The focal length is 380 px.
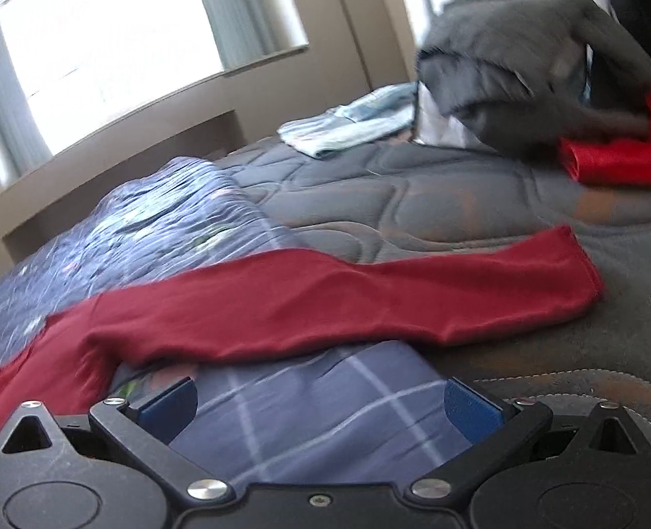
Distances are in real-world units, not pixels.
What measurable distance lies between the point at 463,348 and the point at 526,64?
391mm

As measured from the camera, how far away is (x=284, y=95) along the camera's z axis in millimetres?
1826

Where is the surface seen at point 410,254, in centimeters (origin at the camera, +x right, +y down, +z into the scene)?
(8.3, -1.0, 36.8)

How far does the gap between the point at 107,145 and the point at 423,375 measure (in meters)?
1.865

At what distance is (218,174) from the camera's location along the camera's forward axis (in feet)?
2.591

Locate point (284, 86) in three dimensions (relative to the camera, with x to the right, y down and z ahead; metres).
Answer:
(-0.209, -0.918, 1.811)

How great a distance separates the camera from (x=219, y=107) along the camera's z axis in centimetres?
172.3

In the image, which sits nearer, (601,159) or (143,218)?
(601,159)

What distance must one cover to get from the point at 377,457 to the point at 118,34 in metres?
2.631

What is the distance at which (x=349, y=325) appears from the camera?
0.247 metres

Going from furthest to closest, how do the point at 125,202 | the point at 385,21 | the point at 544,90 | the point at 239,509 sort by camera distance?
the point at 385,21 → the point at 125,202 → the point at 544,90 → the point at 239,509

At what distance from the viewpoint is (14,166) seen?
5.464ft

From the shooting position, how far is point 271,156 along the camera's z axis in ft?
3.343

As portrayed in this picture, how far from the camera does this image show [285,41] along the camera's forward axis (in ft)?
6.601

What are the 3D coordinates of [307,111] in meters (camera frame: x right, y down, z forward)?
(-0.092, -0.807, 1.902)

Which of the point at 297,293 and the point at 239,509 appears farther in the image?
the point at 297,293

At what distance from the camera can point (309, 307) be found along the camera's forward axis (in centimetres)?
27.9

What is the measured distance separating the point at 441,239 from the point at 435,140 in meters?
0.342

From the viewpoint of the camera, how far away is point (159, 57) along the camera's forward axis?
1.970m

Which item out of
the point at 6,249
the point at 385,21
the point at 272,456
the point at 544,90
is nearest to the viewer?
the point at 272,456

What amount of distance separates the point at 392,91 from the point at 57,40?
2.235 metres

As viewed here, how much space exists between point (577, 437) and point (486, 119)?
1.664ft

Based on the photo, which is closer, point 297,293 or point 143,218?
point 297,293
